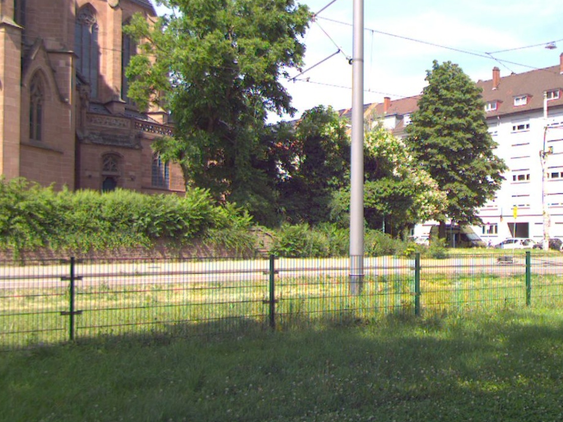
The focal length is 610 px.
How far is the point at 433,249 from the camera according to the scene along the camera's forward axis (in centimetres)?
3681

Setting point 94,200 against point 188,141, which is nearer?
point 94,200

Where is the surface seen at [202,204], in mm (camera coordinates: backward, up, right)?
(-31330, 291, -3908)

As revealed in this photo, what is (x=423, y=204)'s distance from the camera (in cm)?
4081

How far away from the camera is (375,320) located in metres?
9.11

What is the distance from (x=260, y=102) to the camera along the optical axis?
117 ft

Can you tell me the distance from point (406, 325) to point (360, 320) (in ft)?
4.93

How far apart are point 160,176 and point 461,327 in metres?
45.4

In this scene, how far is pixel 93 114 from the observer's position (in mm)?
47217

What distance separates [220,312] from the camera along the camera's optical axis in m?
10.2

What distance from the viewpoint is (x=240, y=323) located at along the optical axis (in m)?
8.62

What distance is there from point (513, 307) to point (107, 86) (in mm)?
46035

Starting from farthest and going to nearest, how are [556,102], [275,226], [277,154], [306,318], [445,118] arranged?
[556,102], [445,118], [277,154], [275,226], [306,318]

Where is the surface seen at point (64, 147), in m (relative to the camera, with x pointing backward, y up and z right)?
(-37.37, 3.60, -12.61)

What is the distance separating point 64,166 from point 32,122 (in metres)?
2.94

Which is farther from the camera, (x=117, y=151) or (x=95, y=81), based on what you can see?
(x=95, y=81)

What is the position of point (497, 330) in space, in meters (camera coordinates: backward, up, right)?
(-7.79, -1.52, 2.88)

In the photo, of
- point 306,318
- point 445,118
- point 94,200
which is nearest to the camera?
point 306,318

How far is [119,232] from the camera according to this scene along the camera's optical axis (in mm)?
29047

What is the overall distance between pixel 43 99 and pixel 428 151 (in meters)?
30.7

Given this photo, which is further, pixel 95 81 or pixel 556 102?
pixel 556 102

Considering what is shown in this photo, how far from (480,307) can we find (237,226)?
74.5 feet

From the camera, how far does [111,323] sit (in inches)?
377
